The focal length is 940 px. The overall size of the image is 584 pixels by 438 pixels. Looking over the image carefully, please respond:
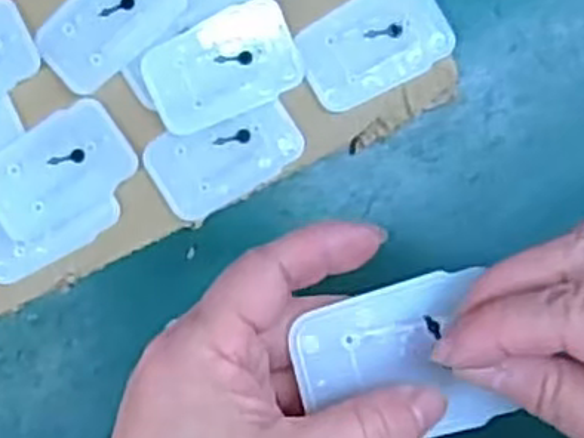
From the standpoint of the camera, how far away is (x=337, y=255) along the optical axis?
0.28 m

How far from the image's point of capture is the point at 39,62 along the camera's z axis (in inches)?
16.88

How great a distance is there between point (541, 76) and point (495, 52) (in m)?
0.02

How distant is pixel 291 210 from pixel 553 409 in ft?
0.67

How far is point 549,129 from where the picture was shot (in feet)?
1.55

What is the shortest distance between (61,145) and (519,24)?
0.746 ft

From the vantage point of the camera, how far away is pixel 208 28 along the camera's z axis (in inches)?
17.14

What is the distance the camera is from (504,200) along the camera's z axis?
1.546 ft

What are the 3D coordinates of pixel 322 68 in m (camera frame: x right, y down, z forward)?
(0.014, -0.071, 0.446)

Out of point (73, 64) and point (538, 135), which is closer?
point (73, 64)

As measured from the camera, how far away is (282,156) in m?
0.45

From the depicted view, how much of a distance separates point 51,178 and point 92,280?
5.4cm

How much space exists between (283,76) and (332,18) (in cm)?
3.7

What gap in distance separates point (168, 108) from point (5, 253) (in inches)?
4.06

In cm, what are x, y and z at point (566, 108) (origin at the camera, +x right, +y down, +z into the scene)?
(13.0, -5.4, 47.3)

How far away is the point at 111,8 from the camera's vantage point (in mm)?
432

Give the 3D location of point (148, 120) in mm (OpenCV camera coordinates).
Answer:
(-67, -46, 437)

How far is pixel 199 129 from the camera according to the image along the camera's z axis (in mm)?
439

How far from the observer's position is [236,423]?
25.2cm
